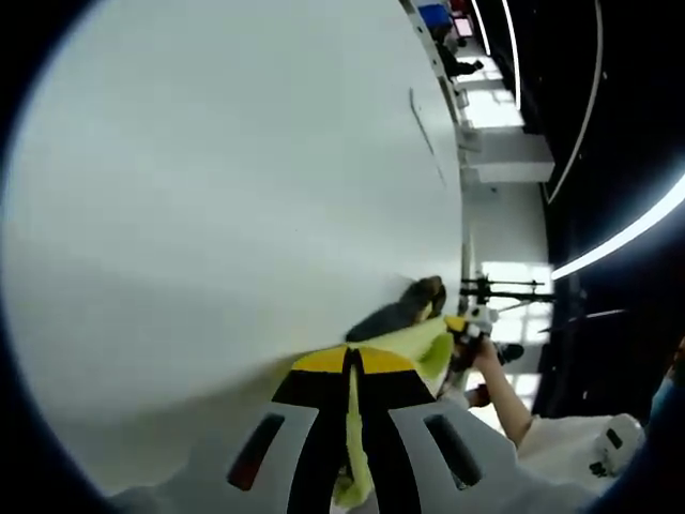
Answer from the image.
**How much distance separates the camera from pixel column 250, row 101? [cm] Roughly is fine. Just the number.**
7

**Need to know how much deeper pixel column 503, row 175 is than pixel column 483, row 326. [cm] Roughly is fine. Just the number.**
309

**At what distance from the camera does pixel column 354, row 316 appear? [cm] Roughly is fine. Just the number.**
15

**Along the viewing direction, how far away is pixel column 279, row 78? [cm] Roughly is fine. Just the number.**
8

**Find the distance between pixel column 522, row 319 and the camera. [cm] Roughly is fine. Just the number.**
353

